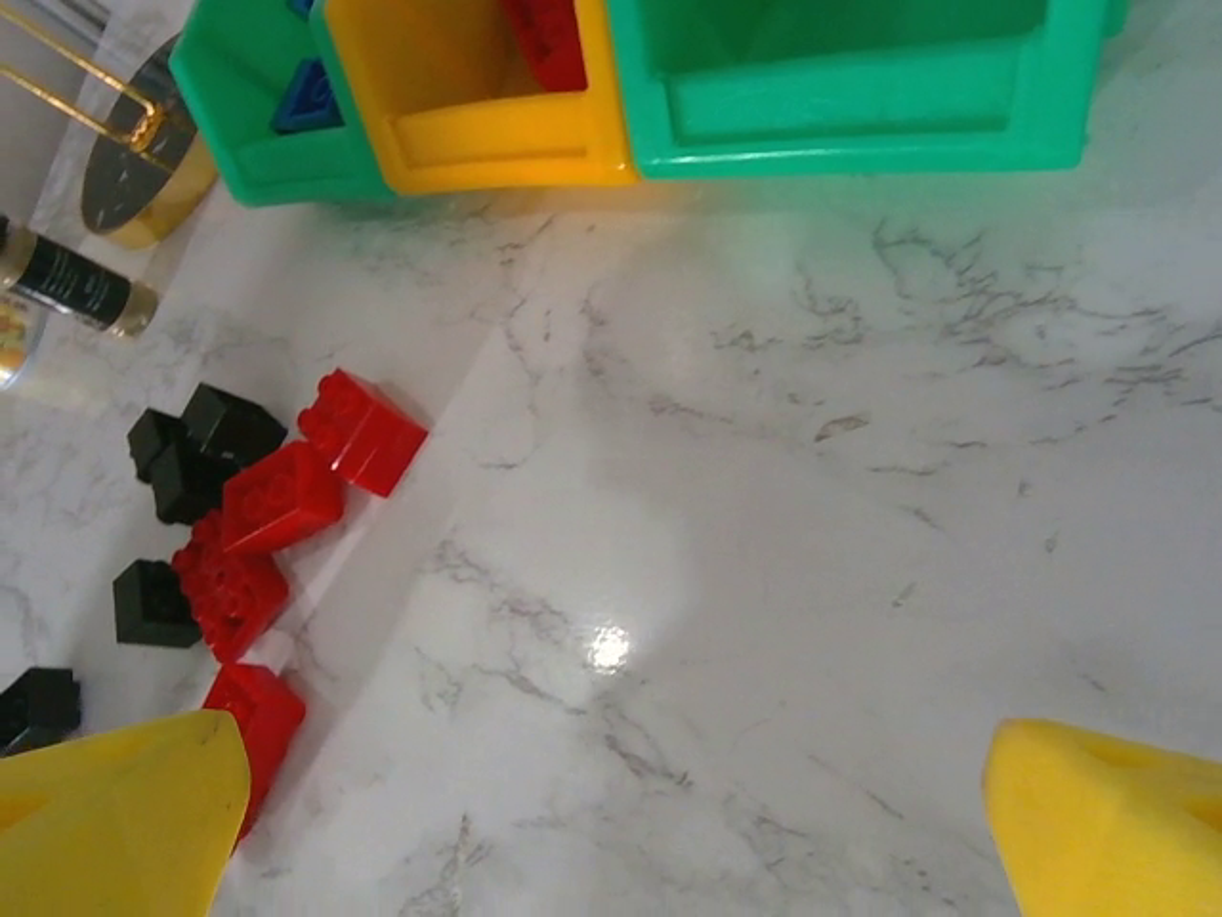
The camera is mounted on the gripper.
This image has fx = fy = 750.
Input: If the small bottle @ column 44, row 276 should be pushed toward the red lego @ column 358, row 430, do the fingers go on its right or left side in the camera image?
Output: Left.
Input: If a cursor moved straight across the picture from left to right, would it pass the small bottle @ column 44, row 276 before the red lego @ column 358, row 430?
Output: Yes.
